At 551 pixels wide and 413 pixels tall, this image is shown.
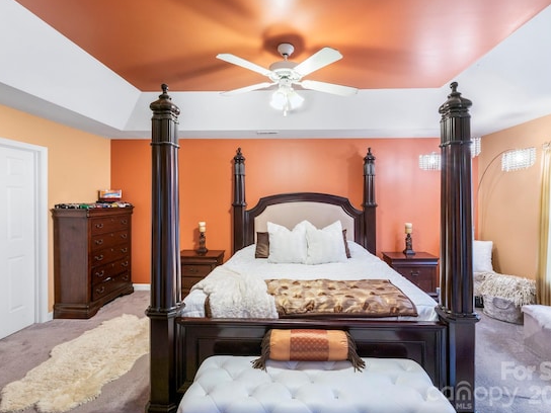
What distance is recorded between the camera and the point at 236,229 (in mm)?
4374

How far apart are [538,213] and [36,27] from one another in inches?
203

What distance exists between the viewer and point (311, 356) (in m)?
1.85

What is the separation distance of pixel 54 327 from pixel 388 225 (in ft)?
14.7

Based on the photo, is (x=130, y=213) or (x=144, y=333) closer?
(x=144, y=333)

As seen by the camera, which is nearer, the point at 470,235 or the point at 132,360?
the point at 470,235

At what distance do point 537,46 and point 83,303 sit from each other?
17.2 ft

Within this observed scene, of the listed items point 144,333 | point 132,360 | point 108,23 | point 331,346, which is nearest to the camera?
point 331,346

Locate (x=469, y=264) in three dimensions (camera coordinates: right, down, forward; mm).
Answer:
(1246, 374, 1904)

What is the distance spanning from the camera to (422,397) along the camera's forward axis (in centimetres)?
156

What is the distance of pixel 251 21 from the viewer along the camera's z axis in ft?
7.17

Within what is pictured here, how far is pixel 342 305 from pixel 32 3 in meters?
2.97

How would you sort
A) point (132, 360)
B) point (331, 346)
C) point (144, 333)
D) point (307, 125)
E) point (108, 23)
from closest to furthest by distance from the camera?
point (331, 346) < point (108, 23) < point (132, 360) < point (144, 333) < point (307, 125)

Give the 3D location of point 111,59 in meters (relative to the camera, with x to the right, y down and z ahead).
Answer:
(-1.54, -1.39, 2.85)

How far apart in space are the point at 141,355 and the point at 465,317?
272 cm

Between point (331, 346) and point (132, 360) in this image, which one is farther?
point (132, 360)

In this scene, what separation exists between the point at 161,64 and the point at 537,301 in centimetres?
471

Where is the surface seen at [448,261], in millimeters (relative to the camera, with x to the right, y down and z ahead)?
(1124, 359, 1930)

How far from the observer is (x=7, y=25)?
216 centimetres

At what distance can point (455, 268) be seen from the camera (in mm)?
1895

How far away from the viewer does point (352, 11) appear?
2064 millimetres

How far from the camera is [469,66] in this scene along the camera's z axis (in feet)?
9.57

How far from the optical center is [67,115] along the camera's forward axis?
3.43 meters
